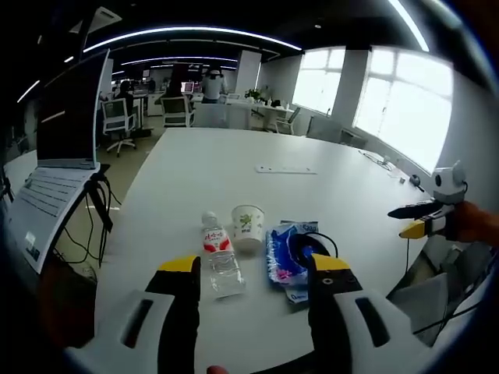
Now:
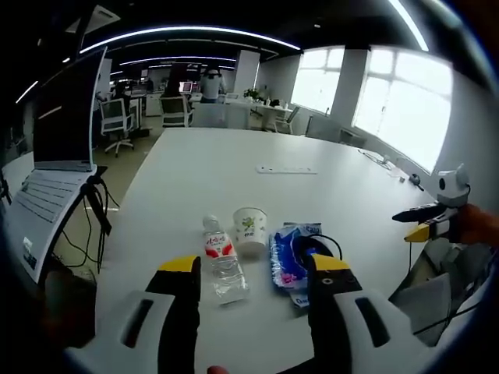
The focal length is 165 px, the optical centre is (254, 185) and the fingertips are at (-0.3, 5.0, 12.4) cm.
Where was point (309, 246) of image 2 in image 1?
[305, 244]
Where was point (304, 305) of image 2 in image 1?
[298, 301]
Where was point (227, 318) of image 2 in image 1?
[224, 313]
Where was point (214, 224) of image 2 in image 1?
[212, 220]
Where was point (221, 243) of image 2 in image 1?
[219, 238]
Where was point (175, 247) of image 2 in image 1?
[175, 243]
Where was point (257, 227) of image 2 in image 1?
[254, 224]
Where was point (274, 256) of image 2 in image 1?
[270, 253]
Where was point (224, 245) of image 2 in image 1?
[221, 240]
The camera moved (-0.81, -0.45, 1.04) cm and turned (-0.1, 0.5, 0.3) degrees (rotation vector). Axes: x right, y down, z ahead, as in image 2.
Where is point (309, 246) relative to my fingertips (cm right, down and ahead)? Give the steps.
Match in image 1: (305, 244)
Lens distortion: small
Corrected for the turn = (305, 244) rotated by (0.1, -0.5, -0.3) degrees = (304, 243)
Disparity in x = 304 - 309 = -5 px, too small to triangulate
Depth by eye ≈ 32.3 cm
Right of the camera ≈ 11.8 cm
Down from the camera ≈ 13.1 cm
Offset = (right, down, depth) - fingertips = (11.8, 13.1, 32.3) - (-0.3, 5.0, 12.4) = (12.1, 8.1, 19.9) cm
Between the fingers? no
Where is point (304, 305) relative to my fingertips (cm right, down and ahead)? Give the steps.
Match in image 1: (298, 301)
Lens distortion: too large to triangulate
Depth by eye ≈ 20.6 cm
Right of the camera ≈ 8.1 cm
Down from the camera ≈ 19.6 cm
Offset = (right, down, depth) - fingertips = (8.1, 19.6, 20.6) - (-0.3, 5.0, 12.4) = (8.4, 14.6, 8.2) cm
Between the fingers? no
